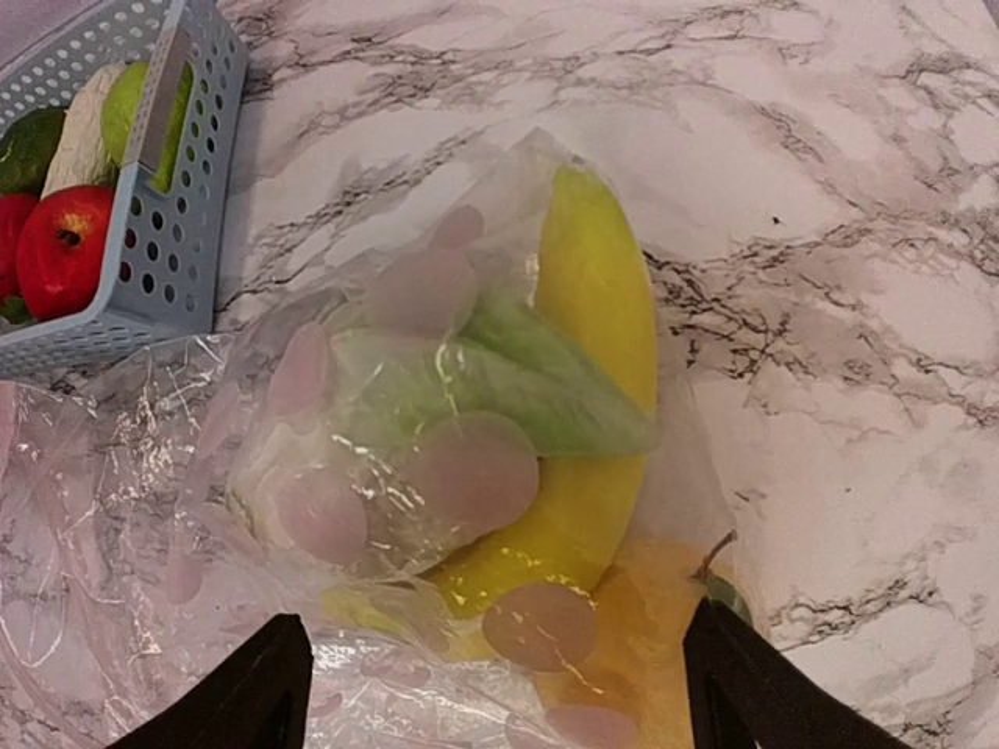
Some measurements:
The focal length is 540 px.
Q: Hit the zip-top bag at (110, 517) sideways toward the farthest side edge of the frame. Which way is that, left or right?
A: right
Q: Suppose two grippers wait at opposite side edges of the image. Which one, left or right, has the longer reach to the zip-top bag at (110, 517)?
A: right
